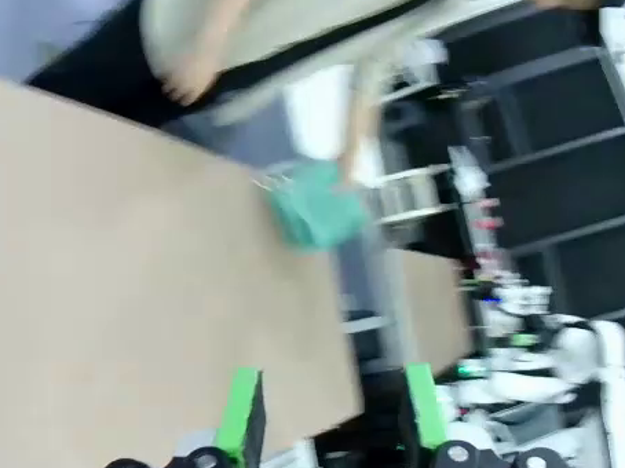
<question>Which is further into the scene, point (30, 354) or point (322, 116)?
(a) point (322, 116) (b) point (30, 354)</question>
<answer>(a) point (322, 116)</answer>
<question>what is distance of point (474, 153) to the camera
(a) 440in (b) 106in (c) 170in (d) 273in</question>
<answer>(c) 170in</answer>
<question>Depth estimate for point (51, 390), please.
(a) 33in (b) 21in (c) 50in</question>
<answer>(b) 21in</answer>
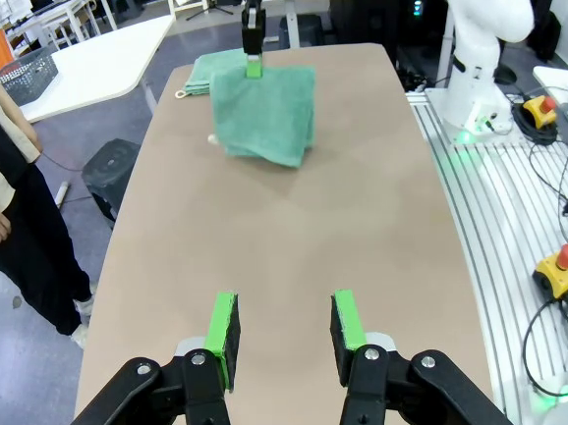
<question>Which is further into the scene, point (166, 395) or point (511, 337)?
(a) point (511, 337) (b) point (166, 395)</question>
<answer>(a) point (511, 337)</answer>
<question>what is distance of point (78, 149) to the camera
(a) 177in (b) 89in</question>
<answer>(b) 89in</answer>
<question>Depth estimate for point (141, 116), please.
(a) 180in (b) 92in</question>
<answer>(b) 92in</answer>
